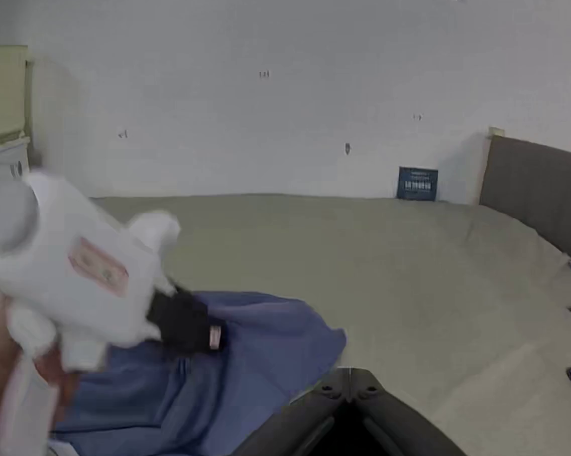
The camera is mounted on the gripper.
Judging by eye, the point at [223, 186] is 117.1 cm from the camera.
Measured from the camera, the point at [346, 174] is 111.0 cm away.
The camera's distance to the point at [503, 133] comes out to 89.1 cm.
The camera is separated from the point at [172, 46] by 98.6 cm.
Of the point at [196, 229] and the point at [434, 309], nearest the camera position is the point at [434, 309].
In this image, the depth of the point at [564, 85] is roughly 80.0 cm.
